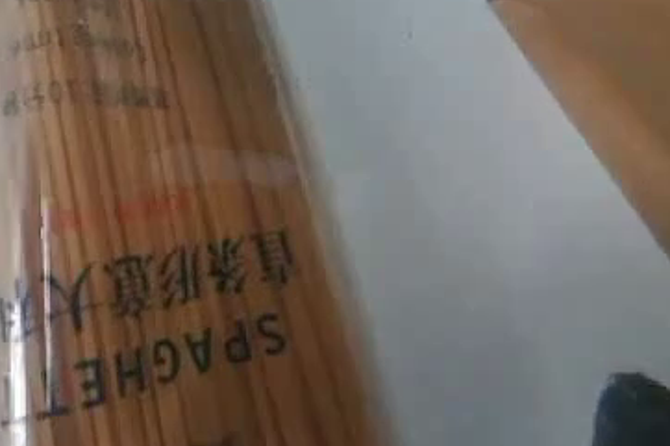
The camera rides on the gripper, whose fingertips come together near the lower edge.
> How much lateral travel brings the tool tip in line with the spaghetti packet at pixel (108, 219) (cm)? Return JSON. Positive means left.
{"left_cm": 2.5}
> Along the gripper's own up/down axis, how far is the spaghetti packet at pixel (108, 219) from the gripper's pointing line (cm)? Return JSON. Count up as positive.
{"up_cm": 1.1}
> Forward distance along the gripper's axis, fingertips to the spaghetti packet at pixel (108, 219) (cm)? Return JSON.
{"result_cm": 4.9}
